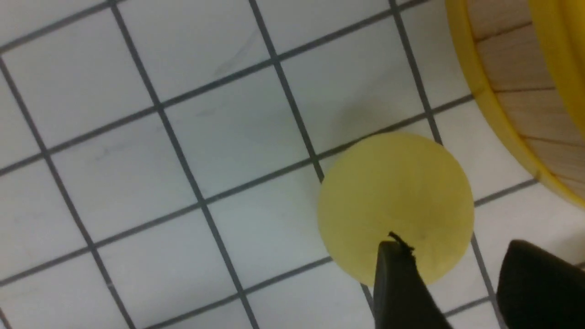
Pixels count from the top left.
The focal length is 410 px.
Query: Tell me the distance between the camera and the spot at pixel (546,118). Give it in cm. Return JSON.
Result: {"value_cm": 12.9}
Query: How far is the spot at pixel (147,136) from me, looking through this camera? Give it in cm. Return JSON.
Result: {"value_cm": 15.7}
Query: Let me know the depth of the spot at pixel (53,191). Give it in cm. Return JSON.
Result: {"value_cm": 15.9}
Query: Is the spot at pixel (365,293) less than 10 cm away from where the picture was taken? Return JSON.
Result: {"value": false}
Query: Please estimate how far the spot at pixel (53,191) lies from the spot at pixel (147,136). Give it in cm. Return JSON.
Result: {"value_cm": 4.2}
